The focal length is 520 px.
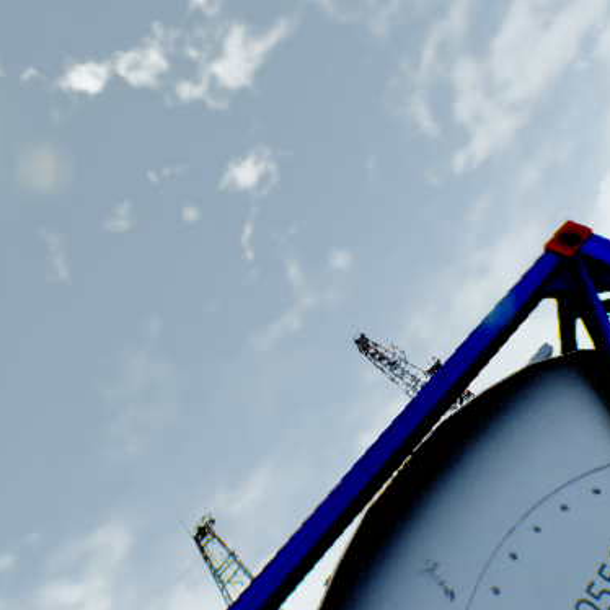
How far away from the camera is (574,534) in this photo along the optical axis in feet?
7.23

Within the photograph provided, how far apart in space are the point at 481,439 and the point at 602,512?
51cm

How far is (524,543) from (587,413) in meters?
0.65

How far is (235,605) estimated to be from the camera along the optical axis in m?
2.29

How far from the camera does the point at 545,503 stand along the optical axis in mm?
2313

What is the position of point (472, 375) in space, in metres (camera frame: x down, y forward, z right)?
(0.31, 2.70, 0.79)

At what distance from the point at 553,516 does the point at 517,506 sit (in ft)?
0.42

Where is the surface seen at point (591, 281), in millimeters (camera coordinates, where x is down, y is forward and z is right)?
(-144, 2678, 1362)

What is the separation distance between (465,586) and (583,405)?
934 millimetres

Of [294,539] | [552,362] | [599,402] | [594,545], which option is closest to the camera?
[594,545]

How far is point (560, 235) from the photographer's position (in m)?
2.83

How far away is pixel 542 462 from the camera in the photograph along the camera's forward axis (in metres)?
2.42

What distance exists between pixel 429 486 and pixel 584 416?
0.74 metres

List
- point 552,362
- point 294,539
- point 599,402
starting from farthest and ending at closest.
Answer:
1. point 552,362
2. point 599,402
3. point 294,539

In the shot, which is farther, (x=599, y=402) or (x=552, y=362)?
(x=552, y=362)

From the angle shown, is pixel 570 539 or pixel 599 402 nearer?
pixel 570 539

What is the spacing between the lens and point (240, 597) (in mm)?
2299

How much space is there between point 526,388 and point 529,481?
467 millimetres

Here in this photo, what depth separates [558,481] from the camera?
92.4 inches

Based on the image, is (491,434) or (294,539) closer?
(294,539)

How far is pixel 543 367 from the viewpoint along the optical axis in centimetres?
275

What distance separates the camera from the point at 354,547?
2540 millimetres

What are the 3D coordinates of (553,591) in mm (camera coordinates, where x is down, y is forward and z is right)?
(985, 2117, 863)
